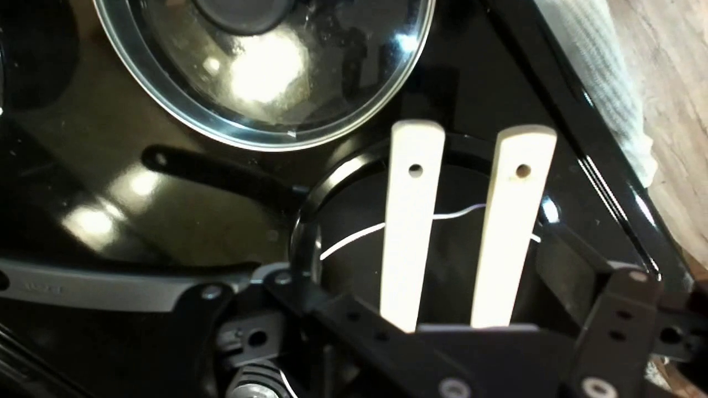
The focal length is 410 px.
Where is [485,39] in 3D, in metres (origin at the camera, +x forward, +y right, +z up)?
(0.277, 0.088, 0.110)

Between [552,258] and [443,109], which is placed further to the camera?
[443,109]

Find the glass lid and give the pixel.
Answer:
[265, 68]

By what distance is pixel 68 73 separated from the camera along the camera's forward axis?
294mm

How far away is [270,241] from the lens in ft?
1.148

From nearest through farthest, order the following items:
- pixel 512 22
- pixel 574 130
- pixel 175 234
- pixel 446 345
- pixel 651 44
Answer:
pixel 446 345
pixel 512 22
pixel 574 130
pixel 175 234
pixel 651 44

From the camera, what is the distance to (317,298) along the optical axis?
10.5 cm

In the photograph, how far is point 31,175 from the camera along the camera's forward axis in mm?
329

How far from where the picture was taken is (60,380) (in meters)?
0.416

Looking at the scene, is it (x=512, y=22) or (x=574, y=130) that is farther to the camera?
(x=574, y=130)

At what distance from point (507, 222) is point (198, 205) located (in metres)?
0.246

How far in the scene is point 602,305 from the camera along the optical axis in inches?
3.79

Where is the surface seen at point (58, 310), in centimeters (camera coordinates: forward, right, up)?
(38.2, -28.0, -10.4)

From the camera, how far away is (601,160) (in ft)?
0.999

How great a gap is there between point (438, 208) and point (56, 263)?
0.259m

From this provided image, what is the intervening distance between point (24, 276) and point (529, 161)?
0.284 meters

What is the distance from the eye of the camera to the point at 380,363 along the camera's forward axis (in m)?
0.077

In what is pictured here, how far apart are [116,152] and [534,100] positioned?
0.320 m
